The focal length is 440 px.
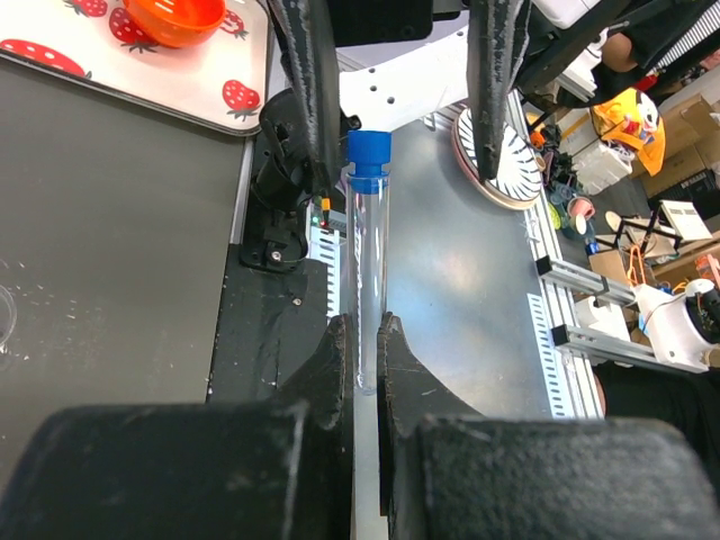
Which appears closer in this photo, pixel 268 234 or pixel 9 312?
pixel 9 312

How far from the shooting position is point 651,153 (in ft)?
9.768

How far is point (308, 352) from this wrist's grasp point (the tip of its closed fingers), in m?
0.313

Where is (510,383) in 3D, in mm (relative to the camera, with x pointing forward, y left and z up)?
(599, -198, -154)

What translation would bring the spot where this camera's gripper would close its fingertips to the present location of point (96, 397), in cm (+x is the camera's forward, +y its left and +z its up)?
(18.7, 20.9, -7.9)

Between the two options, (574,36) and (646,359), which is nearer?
(574,36)

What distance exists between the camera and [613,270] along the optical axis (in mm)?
2457

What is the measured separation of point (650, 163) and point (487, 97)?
140.16 inches

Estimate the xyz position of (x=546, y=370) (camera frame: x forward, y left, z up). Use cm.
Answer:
(65.3, -26.9, -14.9)

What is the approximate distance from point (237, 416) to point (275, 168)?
0.429 metres

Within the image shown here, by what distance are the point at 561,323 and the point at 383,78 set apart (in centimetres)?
51.4

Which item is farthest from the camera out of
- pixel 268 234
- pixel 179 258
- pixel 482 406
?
pixel 482 406

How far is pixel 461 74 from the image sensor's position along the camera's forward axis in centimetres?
41.9

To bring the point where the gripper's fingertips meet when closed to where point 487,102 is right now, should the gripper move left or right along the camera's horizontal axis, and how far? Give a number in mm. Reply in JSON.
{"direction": "right", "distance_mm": 31}

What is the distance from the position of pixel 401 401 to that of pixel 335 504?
2.2 centimetres

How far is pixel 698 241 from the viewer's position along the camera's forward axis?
2731 mm

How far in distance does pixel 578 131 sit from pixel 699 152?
1270mm

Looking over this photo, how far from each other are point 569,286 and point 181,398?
25.95 inches

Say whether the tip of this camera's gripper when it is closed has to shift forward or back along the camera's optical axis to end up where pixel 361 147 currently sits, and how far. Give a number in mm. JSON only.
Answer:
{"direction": "back", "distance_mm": 27}

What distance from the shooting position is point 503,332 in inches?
25.10

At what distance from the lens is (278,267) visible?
1.524 ft

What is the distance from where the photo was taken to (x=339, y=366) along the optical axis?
97 mm

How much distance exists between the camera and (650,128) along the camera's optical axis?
111.47 inches

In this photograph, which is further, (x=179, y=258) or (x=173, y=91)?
(x=173, y=91)

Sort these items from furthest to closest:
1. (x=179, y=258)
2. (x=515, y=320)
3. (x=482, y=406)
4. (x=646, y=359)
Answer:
(x=646, y=359) → (x=515, y=320) → (x=482, y=406) → (x=179, y=258)

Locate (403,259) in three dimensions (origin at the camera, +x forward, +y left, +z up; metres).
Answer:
(0.587, -0.050, 0.015)

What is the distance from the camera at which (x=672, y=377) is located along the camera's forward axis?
87.1 centimetres
